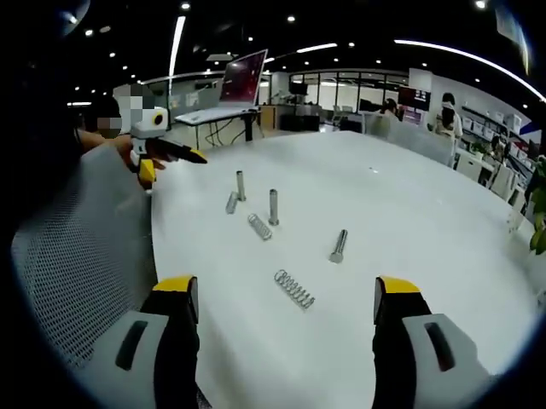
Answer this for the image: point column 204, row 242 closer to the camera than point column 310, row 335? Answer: No.
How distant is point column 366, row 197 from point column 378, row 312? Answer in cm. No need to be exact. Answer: ~33 centimeters.
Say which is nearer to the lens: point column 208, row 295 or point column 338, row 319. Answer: Point column 338, row 319.
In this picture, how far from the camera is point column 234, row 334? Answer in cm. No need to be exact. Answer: ~14 centimeters.
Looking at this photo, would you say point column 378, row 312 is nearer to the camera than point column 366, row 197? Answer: Yes.
